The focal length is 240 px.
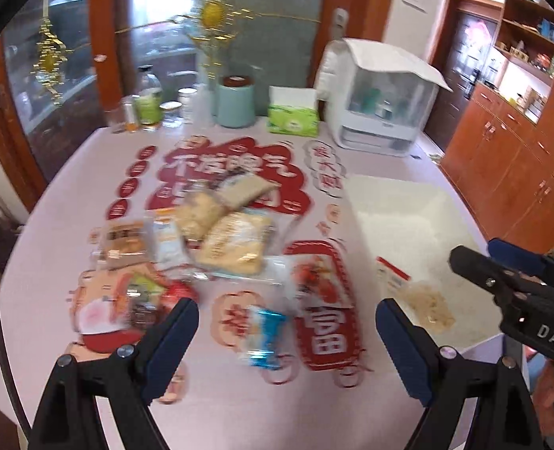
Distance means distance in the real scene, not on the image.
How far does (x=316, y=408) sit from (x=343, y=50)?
0.709 metres

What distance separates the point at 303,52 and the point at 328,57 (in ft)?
0.329

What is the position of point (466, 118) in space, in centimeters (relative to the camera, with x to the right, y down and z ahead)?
(163.7, -96.0, 149.6)

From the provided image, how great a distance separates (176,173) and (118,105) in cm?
36.3

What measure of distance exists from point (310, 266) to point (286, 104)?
0.484 m

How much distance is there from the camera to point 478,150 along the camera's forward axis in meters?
1.429

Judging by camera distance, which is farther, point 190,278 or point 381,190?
point 381,190

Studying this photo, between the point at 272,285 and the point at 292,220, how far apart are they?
0.119 metres

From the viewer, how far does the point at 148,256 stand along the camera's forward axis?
1.088 feet

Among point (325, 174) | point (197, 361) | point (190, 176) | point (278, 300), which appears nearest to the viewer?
point (197, 361)

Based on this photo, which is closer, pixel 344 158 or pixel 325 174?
pixel 325 174

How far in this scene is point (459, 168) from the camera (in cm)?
168.7

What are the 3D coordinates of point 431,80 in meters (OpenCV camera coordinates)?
(0.374, -0.364, 0.431)

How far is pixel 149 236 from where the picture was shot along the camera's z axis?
0.344 metres

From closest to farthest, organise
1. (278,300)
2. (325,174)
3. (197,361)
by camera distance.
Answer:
(197,361) < (278,300) < (325,174)

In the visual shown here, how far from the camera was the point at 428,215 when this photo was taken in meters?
0.455

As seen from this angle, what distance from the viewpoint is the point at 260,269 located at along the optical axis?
14.22 inches

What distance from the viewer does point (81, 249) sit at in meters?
0.342

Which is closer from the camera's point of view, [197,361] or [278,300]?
[197,361]

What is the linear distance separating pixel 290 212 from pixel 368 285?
18.9 centimetres

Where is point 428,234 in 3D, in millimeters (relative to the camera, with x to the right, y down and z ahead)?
(315, 18, 438)

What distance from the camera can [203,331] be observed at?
290mm

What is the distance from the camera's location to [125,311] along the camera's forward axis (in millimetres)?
267
